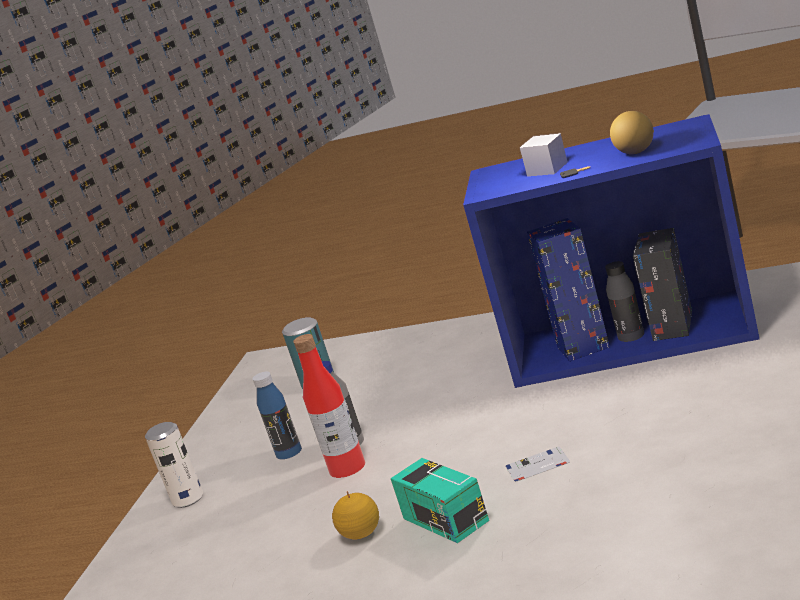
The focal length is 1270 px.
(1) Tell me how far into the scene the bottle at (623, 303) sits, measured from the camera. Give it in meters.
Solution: About 2.08m
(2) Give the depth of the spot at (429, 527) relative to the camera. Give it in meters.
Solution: About 1.77m
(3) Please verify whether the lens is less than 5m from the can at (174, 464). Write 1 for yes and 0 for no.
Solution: 1
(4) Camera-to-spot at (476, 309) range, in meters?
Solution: About 4.11m
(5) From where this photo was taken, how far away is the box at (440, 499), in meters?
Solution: About 1.70m
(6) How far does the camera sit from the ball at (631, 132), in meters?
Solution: About 1.93m
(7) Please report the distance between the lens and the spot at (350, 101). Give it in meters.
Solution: About 6.97m
